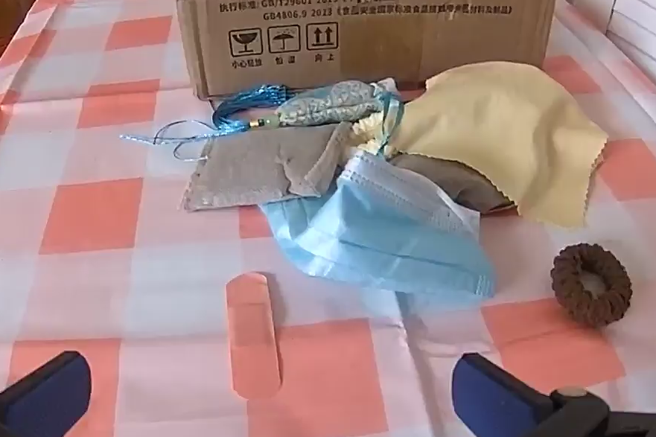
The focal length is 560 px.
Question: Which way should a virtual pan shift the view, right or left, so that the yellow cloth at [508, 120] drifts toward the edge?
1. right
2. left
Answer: 2

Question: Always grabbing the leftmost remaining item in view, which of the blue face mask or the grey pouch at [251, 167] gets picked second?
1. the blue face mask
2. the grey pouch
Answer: 1

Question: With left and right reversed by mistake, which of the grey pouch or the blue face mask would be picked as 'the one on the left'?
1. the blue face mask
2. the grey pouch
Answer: 1

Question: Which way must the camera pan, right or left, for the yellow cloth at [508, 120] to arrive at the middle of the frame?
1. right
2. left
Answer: 1

